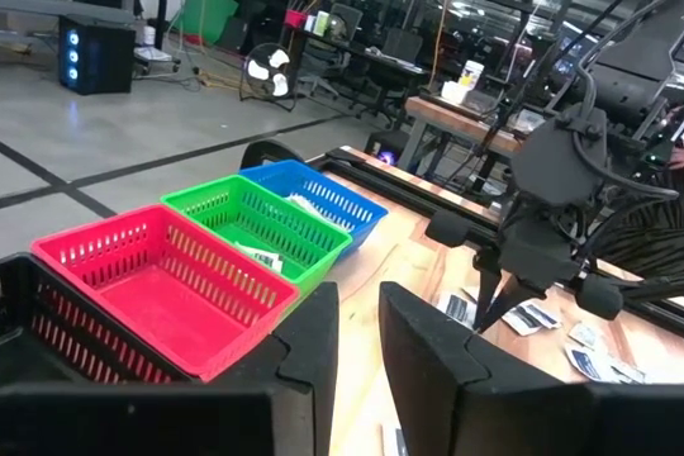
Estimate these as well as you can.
the blue bin at <288, 177> axial distance ahead of gripper: 17.3 inches
the green bin at <253, 219> axial distance ahead of gripper: 13.2 inches
